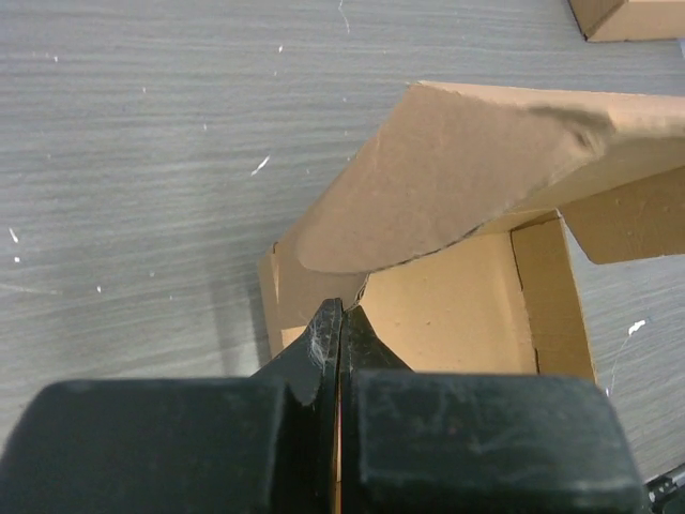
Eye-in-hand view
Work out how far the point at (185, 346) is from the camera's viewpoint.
31.2 centimetres
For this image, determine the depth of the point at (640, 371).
46.0 centimetres
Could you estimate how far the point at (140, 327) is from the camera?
30.5 centimetres
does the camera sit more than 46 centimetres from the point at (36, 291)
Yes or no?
No
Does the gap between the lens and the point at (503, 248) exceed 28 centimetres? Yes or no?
Yes
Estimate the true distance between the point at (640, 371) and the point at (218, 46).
54.9 centimetres
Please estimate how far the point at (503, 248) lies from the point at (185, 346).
30.4 centimetres
